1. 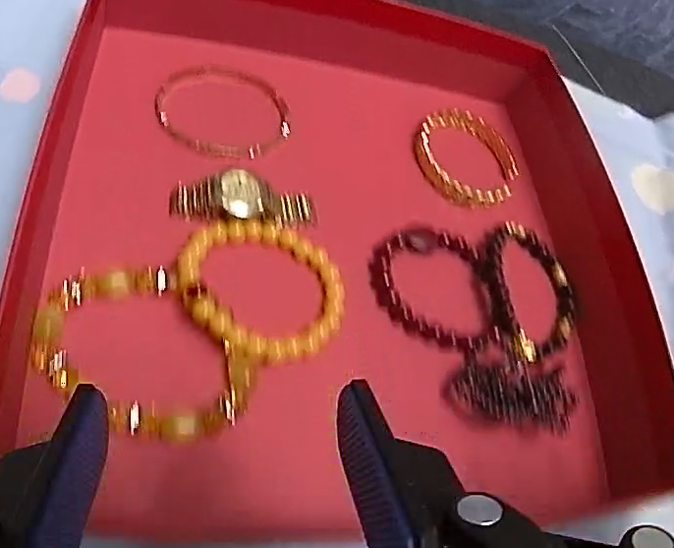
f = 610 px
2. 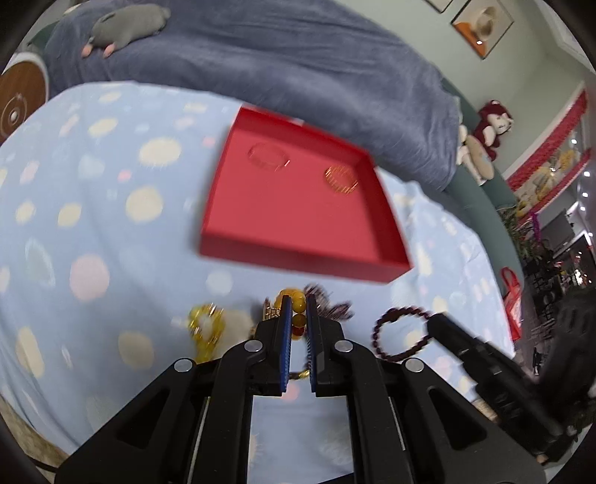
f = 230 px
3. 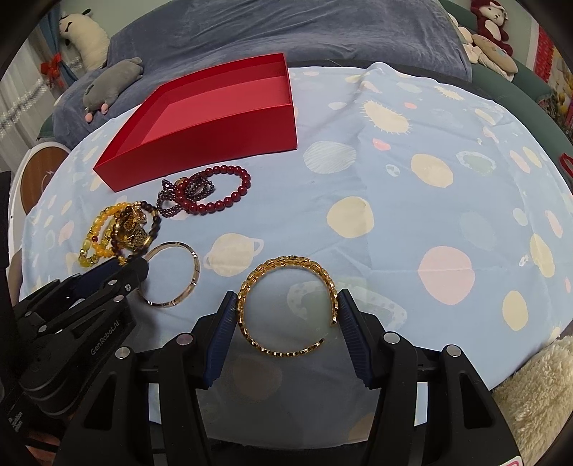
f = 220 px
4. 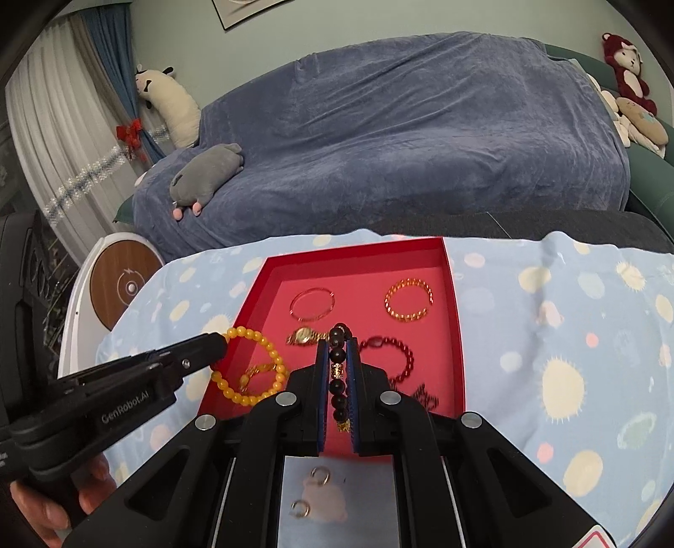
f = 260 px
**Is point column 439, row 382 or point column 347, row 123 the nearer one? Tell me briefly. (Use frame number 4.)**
Closer: point column 439, row 382

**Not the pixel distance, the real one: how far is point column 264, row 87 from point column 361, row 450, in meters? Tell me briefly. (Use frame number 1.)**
Looks like 0.216 m.

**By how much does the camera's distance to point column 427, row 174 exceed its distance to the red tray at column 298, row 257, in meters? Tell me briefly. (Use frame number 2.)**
About 0.861 m.

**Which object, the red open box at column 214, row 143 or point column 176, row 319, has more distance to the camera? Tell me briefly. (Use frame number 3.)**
That's the red open box at column 214, row 143.

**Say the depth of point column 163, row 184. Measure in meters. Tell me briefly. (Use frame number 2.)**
Its depth is about 0.229 m.

